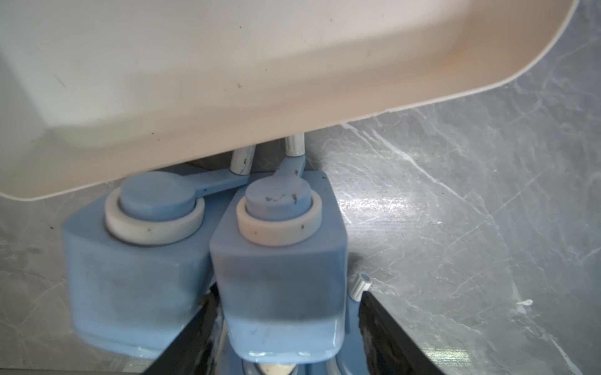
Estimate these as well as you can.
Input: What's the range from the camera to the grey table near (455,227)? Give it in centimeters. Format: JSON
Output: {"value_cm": 15.9}
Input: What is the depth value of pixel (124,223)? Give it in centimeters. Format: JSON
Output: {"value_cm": 7.4}
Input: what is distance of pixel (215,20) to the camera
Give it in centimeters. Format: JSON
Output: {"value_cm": 11.0}
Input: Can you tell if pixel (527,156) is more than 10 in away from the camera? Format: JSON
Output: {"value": false}
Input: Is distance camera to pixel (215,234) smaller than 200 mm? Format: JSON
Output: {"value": true}
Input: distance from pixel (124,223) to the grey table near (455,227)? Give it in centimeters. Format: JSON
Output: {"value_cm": 20.1}
